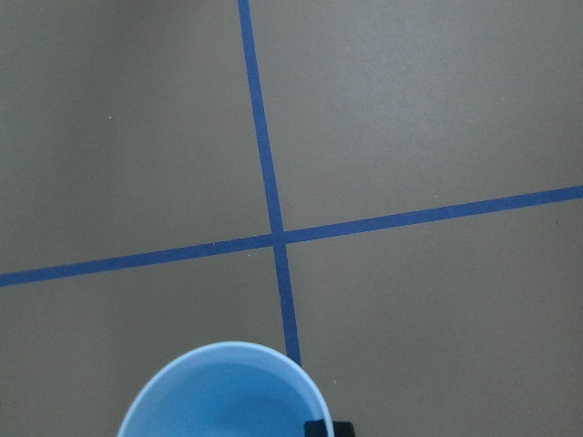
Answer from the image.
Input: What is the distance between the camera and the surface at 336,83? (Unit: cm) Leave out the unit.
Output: 36.6
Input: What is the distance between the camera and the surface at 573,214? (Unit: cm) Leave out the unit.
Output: 32.6
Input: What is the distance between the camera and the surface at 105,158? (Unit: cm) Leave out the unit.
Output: 36.2
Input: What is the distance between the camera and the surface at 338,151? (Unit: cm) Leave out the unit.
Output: 35.1
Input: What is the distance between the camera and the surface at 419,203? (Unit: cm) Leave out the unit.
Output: 33.6
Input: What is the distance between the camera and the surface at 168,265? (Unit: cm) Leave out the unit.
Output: 33.6
